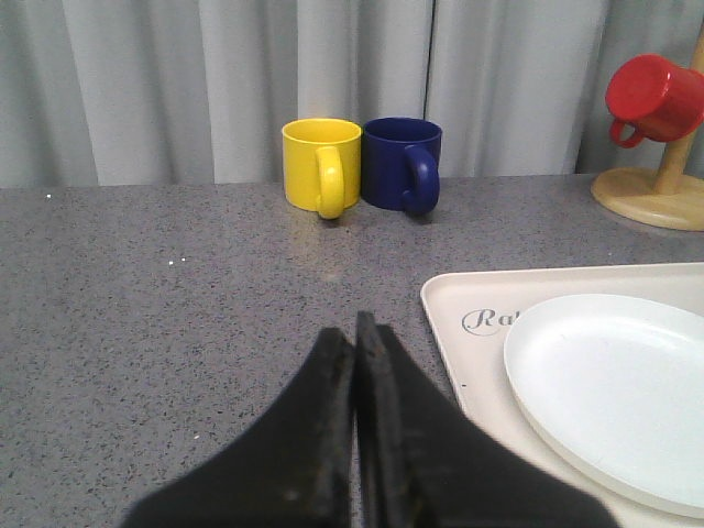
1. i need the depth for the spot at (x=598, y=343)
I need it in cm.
It's about 40.4 cm away.
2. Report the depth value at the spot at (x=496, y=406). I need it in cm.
About 35.1 cm from the camera.
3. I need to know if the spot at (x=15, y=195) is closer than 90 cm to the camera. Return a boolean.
true
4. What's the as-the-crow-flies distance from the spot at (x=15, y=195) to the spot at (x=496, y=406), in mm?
It comes to 581 mm.
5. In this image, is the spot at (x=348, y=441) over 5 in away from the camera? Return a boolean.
false
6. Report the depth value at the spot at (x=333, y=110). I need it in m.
Somewhere near 0.629 m.
